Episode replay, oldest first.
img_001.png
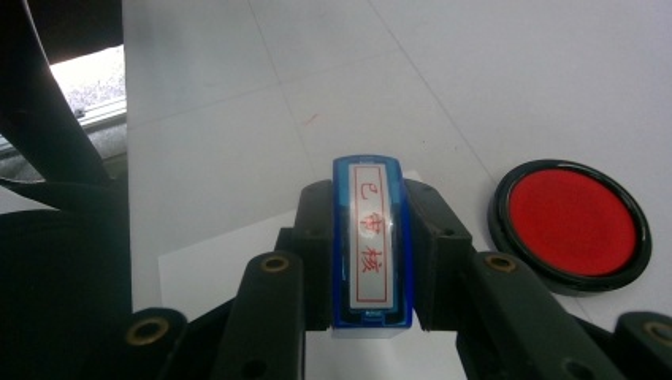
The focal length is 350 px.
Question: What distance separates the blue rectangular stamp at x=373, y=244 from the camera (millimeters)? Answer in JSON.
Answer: {"answer_mm": 86}

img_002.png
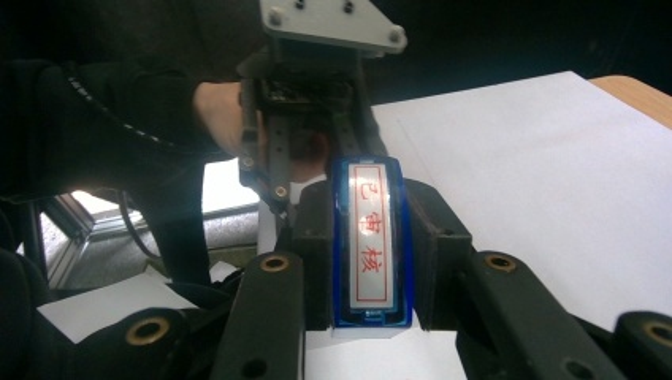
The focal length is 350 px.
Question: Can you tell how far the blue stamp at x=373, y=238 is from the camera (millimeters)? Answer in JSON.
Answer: {"answer_mm": 88}

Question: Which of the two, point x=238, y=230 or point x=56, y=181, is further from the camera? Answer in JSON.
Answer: {"answer": "point x=238, y=230"}

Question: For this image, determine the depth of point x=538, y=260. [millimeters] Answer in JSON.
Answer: {"answer_mm": 301}

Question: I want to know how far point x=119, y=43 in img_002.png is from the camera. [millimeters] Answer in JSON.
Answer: {"answer_mm": 987}

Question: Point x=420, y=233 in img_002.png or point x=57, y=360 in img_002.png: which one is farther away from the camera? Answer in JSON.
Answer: {"answer": "point x=57, y=360 in img_002.png"}

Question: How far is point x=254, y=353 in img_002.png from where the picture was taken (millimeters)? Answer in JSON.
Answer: {"answer_mm": 49}

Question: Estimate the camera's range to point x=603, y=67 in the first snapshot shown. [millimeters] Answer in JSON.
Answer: {"answer_mm": 228}

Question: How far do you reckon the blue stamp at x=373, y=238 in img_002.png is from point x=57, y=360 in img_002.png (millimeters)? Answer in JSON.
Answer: {"answer_mm": 287}

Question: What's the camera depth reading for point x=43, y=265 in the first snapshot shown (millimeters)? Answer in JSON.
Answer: {"answer_mm": 191}

